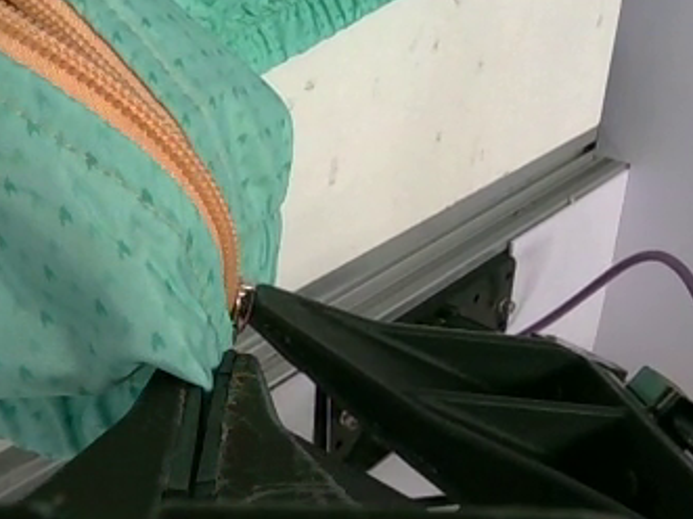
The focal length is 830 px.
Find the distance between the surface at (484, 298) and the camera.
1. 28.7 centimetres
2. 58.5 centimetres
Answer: 2
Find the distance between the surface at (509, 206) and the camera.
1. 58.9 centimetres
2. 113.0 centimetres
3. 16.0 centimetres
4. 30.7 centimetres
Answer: 1
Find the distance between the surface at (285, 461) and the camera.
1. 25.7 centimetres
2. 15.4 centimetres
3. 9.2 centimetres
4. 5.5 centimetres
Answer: 3
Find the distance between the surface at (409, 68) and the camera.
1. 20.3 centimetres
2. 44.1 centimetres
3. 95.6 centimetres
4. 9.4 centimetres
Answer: 2
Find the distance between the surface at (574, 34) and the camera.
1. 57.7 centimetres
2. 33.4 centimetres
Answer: 1
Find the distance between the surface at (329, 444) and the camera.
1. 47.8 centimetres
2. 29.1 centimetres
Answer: 1
